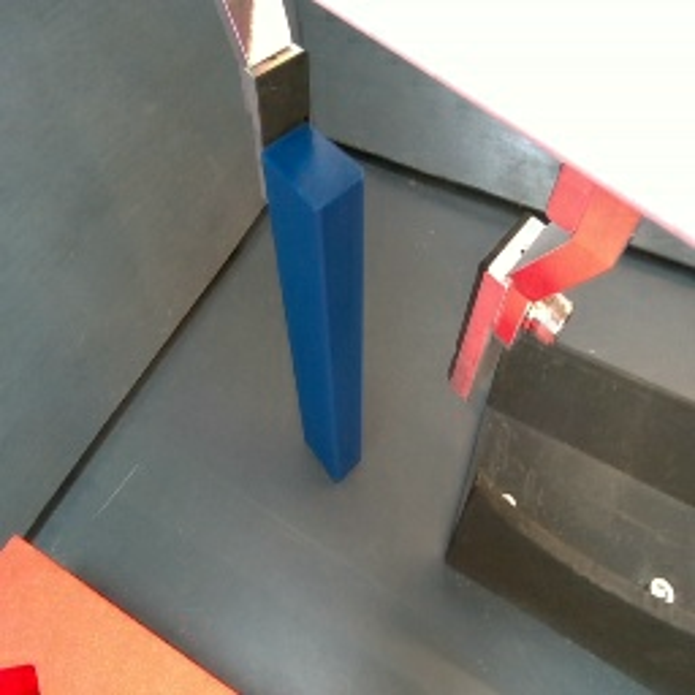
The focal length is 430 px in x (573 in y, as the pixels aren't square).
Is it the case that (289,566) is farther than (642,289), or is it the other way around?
(642,289)

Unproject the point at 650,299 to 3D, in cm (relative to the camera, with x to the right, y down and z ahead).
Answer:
(22.3, -2.7, 30.2)

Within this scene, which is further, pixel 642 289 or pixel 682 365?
pixel 642 289

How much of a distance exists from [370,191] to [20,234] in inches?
9.94

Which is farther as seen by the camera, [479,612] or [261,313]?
[261,313]

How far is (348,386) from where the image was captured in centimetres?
19.6

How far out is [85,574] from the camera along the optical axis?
22.9 centimetres

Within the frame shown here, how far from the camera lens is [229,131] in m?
0.34

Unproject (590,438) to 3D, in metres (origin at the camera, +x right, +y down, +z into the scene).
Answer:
(0.143, 0.038, 0.241)

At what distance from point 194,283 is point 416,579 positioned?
212 mm

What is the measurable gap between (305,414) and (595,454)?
0.546 feet

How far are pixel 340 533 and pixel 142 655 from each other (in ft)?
0.35

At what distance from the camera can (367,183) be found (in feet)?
1.23

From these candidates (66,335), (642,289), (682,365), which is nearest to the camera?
(66,335)

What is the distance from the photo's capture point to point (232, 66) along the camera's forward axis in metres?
0.34

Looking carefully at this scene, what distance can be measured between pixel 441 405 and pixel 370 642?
11.3 cm

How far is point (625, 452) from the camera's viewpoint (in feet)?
0.77

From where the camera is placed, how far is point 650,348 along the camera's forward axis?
0.927 ft

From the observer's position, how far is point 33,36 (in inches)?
10.06

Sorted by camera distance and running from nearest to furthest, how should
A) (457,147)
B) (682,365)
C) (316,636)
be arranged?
(316,636) < (682,365) < (457,147)

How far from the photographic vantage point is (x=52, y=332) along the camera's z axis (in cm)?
24.8

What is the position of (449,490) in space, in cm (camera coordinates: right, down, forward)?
(6.3, 6.0, 24.3)

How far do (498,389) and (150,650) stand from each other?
0.675 feet
